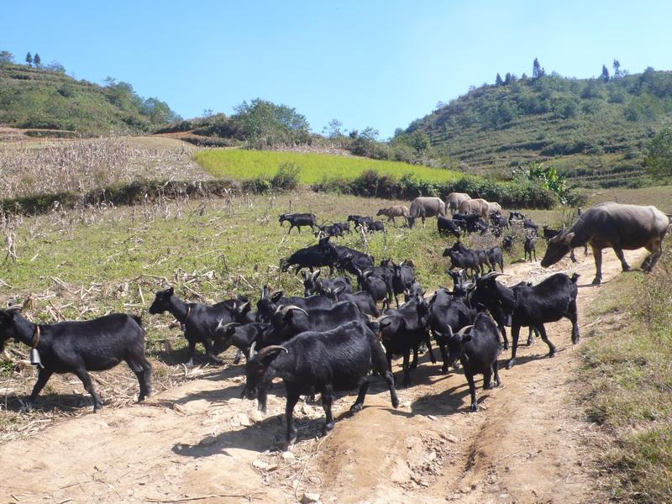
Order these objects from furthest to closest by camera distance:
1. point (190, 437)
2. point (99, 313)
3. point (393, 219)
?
point (393, 219) > point (99, 313) > point (190, 437)

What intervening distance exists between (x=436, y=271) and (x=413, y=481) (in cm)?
1160

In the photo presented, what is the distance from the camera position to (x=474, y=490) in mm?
6410

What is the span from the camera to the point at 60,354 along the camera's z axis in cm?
871

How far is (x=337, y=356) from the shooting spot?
8.12 m

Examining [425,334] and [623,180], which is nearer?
[425,334]

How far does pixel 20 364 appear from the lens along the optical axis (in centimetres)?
963

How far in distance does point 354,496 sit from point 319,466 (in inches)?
35.5

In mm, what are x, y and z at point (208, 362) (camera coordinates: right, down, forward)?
(-2272, 1972, 11117)

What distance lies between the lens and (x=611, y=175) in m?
63.1

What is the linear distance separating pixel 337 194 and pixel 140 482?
3125 centimetres

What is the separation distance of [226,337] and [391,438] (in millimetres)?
3841

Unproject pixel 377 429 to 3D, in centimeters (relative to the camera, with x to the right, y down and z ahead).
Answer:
(52, 221, 776)

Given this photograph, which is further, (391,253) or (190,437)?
(391,253)

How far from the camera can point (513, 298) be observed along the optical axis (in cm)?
1049

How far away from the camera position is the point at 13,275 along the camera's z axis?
14719mm

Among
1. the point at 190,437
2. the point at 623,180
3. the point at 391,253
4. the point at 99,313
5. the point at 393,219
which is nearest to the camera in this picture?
the point at 190,437

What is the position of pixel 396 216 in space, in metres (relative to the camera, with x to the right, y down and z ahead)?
(2.87, -1.71, 29.75)

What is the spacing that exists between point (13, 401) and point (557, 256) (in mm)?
12304

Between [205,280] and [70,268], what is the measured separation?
372 cm

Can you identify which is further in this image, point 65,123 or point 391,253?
point 65,123

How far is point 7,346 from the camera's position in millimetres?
10133

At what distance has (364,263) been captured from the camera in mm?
15516
